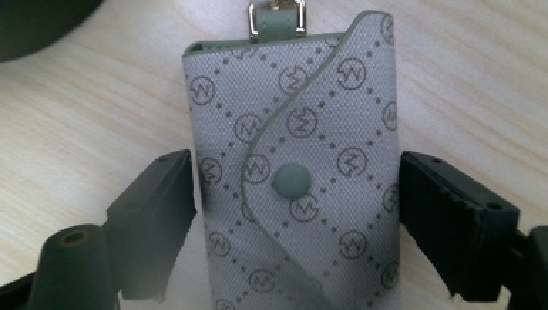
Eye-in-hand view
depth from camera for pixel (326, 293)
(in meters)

Looking through the camera, pixel (326, 293) is about 0.09 meters away.

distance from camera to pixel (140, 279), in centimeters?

In camera coordinates, pixel (140, 279) has a depth of 7 centimeters.

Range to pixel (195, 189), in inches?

The range from the camera to pixel (195, 189) is 4 inches.

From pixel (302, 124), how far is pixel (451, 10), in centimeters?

The distance separating pixel (302, 124) and pixel (451, 10) is roughly 7 centimeters.

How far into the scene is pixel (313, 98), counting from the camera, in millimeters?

The distance from the camera to pixel (313, 98) is 82 millimeters.

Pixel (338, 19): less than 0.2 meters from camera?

Yes

